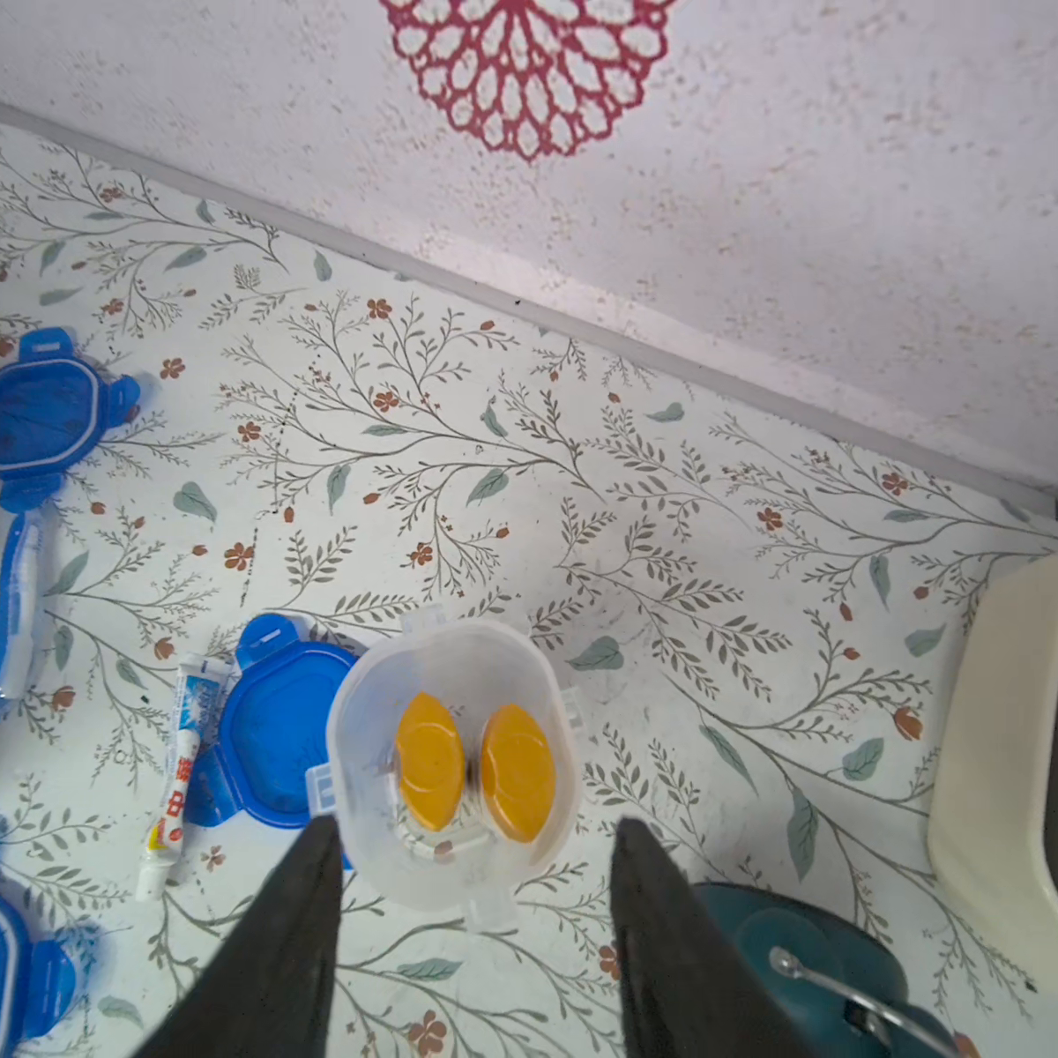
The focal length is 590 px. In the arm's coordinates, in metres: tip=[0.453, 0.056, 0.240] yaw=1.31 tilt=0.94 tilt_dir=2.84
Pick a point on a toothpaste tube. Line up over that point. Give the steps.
Toothpaste tube: at (203, 674)
Going straight down, the gripper lands at: (461, 849)
Gap right in the image ≈ -0.139 m
Gap up in the image ≈ 0.078 m
Image right, in the arm's axes = (cos(yaw), sin(yaw)) = (cos(1.31), sin(1.31)) = (0.258, 0.966)
Image up, in the arm's axes = (-sin(yaw), cos(yaw)) = (-0.966, 0.258)
Move = gap right × image right + gap up × image up = -0.139 × (0.258, 0.966) + 0.078 × (-0.966, 0.258) = (-0.111, -0.114) m
New position = tip + move = (0.453, 0.056) + (-0.111, -0.114) = (0.342, -0.058) m
Length of the move = √((-0.111)² + (-0.114)²) = 0.159 m
Lined up to begin with (within 0.02 m)? 0.159 ≥ 0.02, so no
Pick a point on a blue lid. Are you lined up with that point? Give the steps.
Blue lid: at (279, 703)
Going straight down, the gripper lands at: (461, 849)
Gap right in the image ≈ -0.097 m
Gap up in the image ≈ 0.064 m
Image right, in the arm's axes = (cos(yaw), sin(yaw)) = (cos(1.31), sin(1.31)) = (0.258, 0.966)
Image up, in the arm's axes = (-sin(yaw), cos(yaw)) = (-0.966, 0.258)
Move = gap right × image right + gap up × image up = -0.097 × (0.258, 0.966) + 0.064 × (-0.966, 0.258) = (-0.087, -0.077) m
New position = tip + move = (0.453, 0.056) + (-0.087, -0.077) = (0.366, -0.021) m
Length of the move = √((-0.087)² + (-0.077)²) = 0.116 m
Lined up (within 0.02 m)? 0.116 ≥ 0.02, so no
